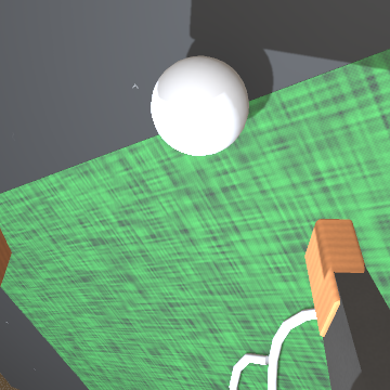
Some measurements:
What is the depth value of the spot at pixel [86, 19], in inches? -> 8.4 in
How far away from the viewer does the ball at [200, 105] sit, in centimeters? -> 16.7 cm
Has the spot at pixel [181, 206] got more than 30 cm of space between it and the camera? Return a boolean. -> False
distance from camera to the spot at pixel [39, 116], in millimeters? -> 271 mm
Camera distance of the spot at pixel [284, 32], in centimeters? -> 17.4 cm
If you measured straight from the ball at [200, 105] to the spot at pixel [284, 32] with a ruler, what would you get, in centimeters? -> 4.4 cm
